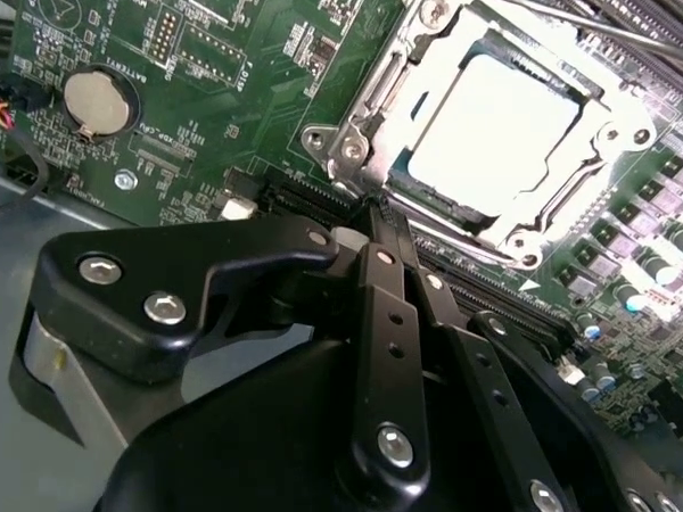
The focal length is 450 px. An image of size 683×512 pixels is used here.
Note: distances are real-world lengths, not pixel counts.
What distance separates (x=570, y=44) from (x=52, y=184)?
17.6 cm

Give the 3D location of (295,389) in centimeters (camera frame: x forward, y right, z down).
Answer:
(7.6, -0.8, 2.3)

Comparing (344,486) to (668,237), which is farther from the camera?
(668,237)

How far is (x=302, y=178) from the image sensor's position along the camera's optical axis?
0.161 metres

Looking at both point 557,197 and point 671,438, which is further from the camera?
point 671,438

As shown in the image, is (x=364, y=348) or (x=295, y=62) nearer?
(x=364, y=348)

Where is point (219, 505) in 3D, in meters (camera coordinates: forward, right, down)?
(0.055, -0.015, 0.030)

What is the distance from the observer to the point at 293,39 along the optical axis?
0.138 metres

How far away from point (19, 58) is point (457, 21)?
137 mm

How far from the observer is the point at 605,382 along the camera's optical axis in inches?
7.79

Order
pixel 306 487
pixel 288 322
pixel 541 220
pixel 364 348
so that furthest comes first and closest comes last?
pixel 541 220, pixel 288 322, pixel 364 348, pixel 306 487

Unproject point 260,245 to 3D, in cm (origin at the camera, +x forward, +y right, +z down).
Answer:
(10.2, -1.8, -0.2)

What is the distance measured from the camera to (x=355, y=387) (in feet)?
0.239

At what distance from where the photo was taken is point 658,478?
0.088 metres

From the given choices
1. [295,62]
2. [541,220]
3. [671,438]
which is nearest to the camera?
[295,62]

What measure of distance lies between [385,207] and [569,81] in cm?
6.9

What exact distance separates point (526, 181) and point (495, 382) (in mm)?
86

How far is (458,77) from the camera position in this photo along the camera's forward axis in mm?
135

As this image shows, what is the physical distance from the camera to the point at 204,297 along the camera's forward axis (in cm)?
8.0

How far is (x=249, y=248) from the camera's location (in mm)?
99

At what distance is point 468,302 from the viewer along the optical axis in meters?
0.183

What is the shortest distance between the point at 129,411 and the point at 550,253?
6.21 inches

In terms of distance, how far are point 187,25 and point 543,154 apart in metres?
0.120
